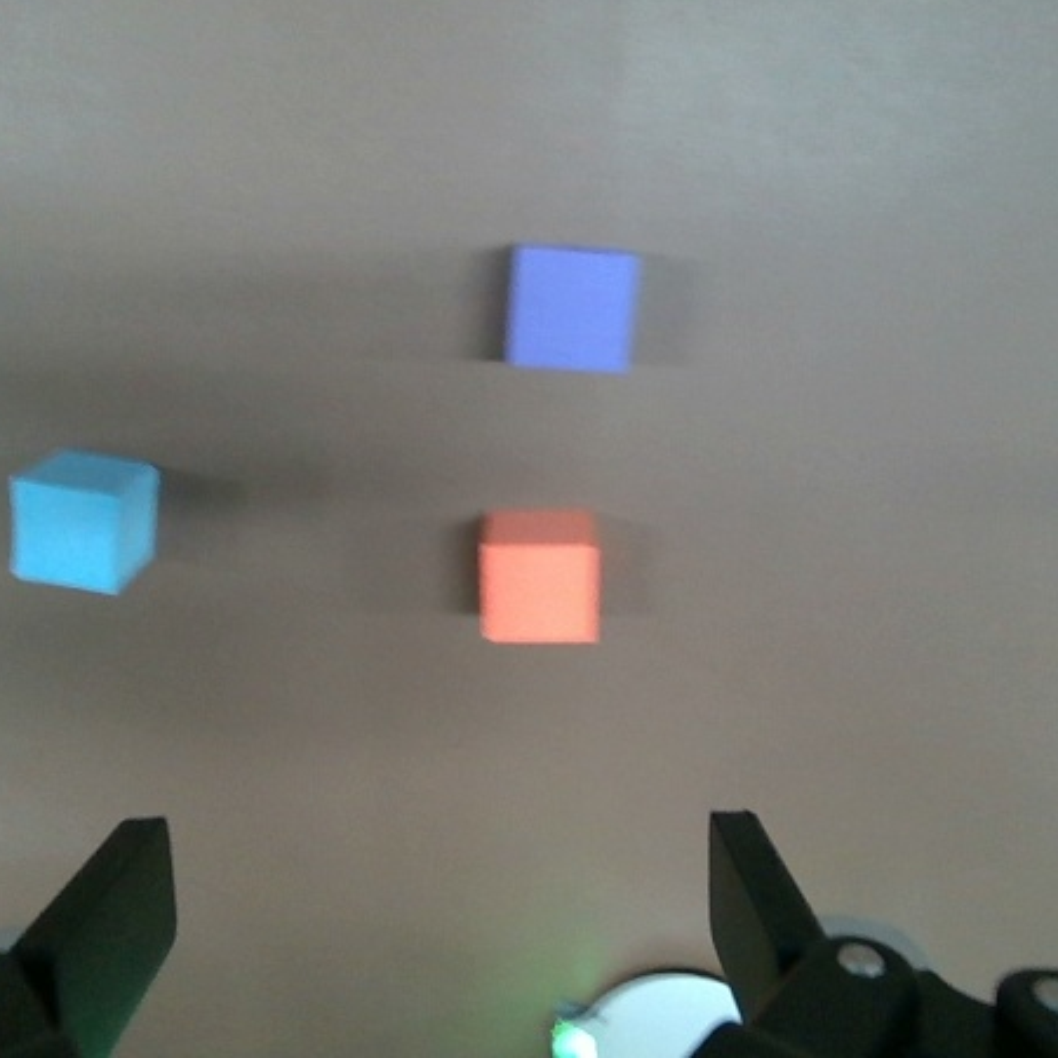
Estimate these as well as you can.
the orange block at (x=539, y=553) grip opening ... 67 mm.
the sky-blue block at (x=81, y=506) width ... 80 mm.
